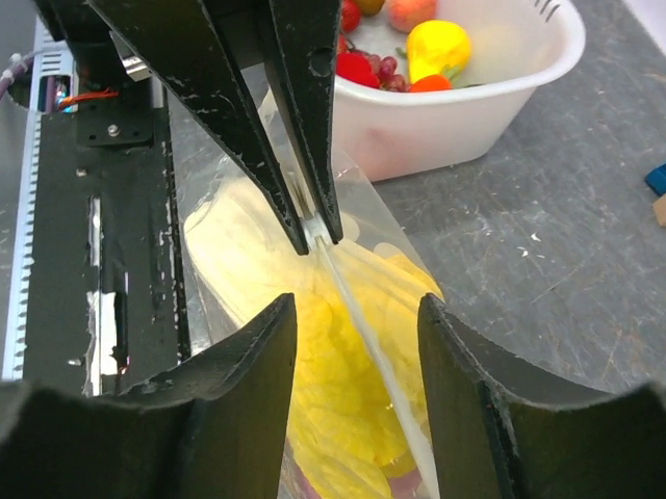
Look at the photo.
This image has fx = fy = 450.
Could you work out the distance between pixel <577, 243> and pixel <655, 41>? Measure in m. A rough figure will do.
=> Around 0.43 m.
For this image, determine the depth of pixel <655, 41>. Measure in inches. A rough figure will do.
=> Maybe 26 in.
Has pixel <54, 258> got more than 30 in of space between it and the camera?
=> Nope.
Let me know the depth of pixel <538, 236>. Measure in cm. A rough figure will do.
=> 46 cm or so.
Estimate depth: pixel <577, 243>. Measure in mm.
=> Roughly 460 mm from the viewpoint.
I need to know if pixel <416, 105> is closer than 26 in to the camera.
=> Yep.
